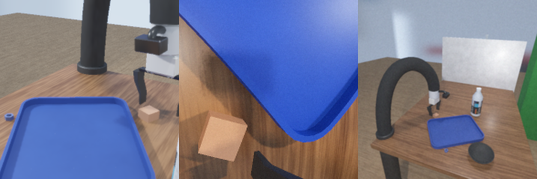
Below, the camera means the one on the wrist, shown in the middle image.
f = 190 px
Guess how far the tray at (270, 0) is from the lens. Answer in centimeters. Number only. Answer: 15.4
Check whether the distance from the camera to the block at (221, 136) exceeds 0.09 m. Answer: yes
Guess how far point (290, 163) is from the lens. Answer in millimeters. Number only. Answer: 187
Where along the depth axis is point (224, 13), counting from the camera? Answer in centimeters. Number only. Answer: 14.2
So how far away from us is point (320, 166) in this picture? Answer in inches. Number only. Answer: 8.0
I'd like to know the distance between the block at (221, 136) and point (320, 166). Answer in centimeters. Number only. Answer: 12.5
